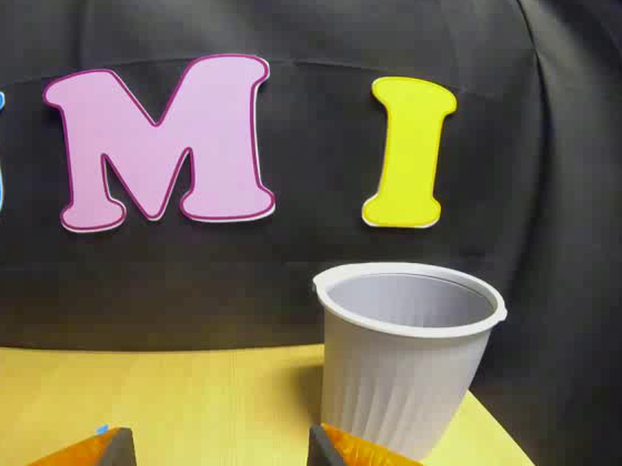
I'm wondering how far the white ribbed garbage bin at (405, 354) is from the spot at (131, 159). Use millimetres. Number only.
555
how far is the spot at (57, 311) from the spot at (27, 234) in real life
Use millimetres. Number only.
192
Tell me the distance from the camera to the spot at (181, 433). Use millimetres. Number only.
414
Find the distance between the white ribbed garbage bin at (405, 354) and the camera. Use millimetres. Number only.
312
